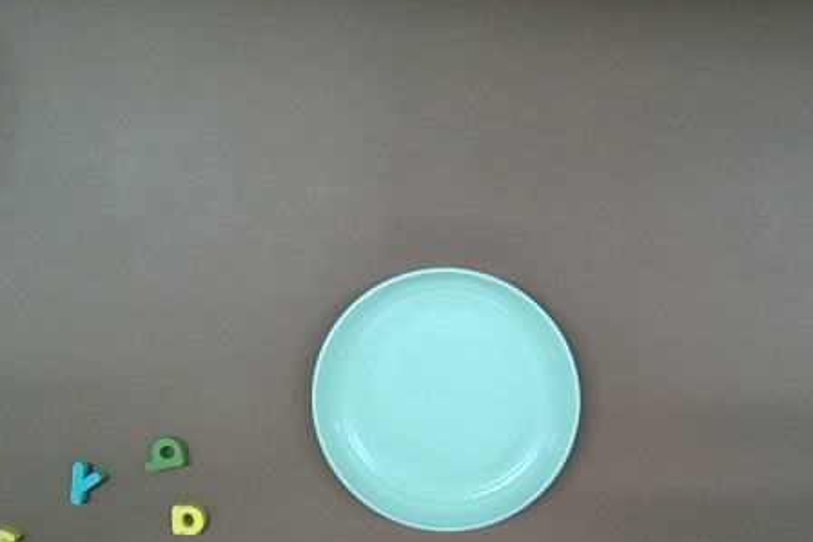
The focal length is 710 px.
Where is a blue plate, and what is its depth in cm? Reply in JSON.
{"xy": [445, 377], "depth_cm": 53.7}
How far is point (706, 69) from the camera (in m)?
0.506
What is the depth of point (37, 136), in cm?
52.3
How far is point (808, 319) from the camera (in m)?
0.530
